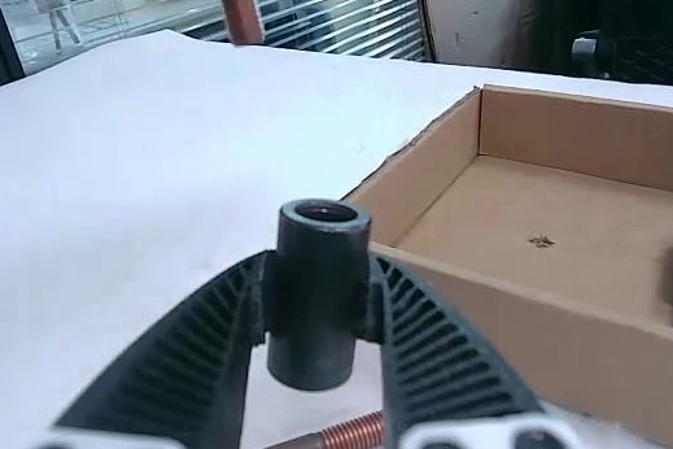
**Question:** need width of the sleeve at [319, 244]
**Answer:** Roughly 0.8 inches.

